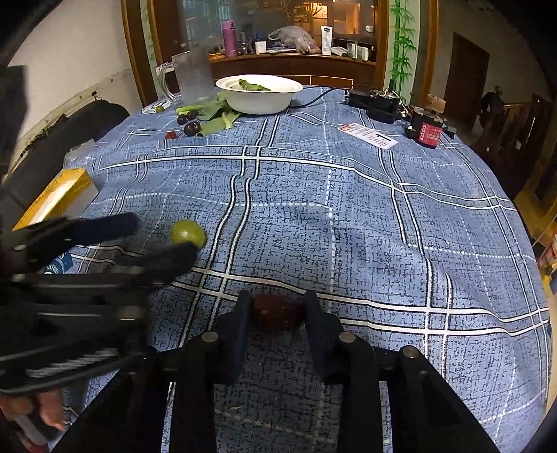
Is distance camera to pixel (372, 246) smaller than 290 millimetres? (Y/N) Y
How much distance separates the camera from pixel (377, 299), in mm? Roughly 123 millimetres.
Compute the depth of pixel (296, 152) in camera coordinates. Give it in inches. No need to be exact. Pixel (296, 152) sits about 8 inches away.
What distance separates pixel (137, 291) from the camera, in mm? Roughly 66 millimetres.
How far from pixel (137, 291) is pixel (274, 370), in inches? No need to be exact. Roughly 3 inches in a straight line.
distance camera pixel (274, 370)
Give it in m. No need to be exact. 0.10 metres from the camera.
